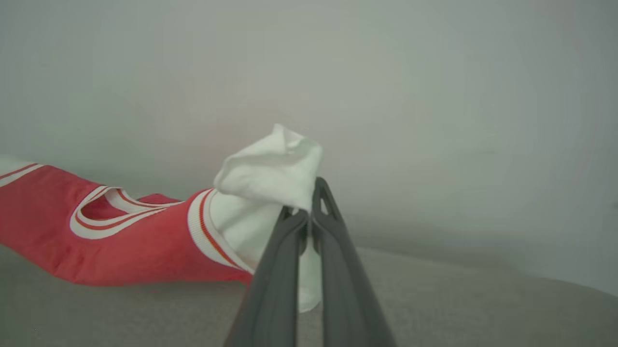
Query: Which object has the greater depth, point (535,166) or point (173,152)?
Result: point (173,152)
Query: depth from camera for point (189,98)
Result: 323 mm
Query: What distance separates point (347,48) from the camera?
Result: 251 mm
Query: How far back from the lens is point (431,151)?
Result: 309 mm
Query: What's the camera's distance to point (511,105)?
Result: 254 mm
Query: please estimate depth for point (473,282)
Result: 244 mm
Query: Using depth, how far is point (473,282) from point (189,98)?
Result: 409 mm
